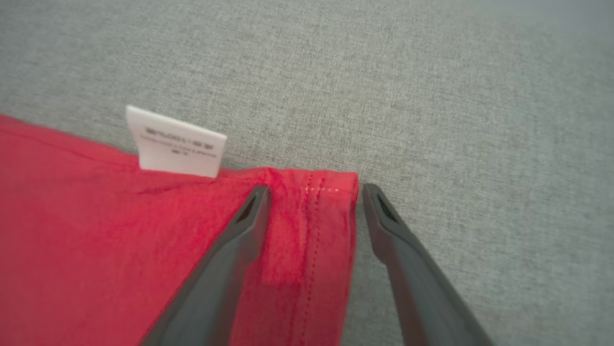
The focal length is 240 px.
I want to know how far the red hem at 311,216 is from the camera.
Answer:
3.8 inches
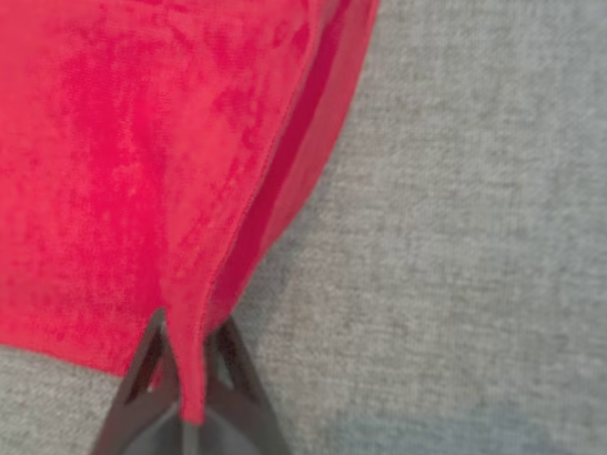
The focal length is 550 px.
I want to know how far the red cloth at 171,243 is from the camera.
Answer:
3.7 inches
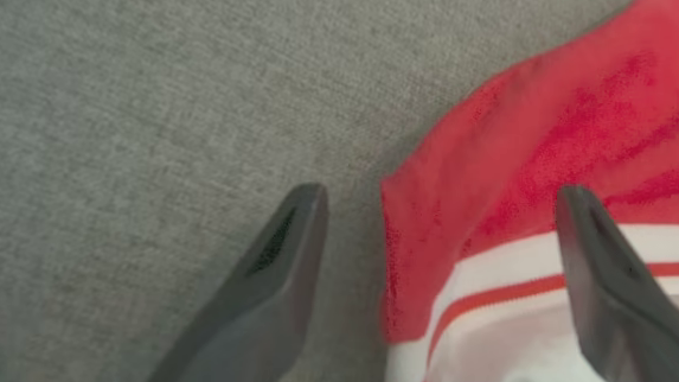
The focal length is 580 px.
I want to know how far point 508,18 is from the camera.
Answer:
6.8 inches
